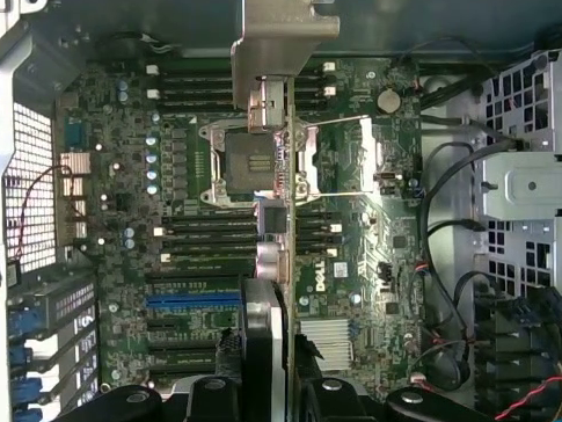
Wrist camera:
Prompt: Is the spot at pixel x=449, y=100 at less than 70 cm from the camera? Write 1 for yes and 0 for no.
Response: 1

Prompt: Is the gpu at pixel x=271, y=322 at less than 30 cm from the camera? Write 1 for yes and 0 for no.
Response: 1

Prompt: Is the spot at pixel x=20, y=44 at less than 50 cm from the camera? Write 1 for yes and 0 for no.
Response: 1

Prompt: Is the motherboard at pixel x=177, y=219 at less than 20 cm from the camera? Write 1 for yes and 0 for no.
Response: 0

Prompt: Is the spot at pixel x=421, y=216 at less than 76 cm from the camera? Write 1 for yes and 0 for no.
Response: 1

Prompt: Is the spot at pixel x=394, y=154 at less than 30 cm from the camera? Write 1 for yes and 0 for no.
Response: 0

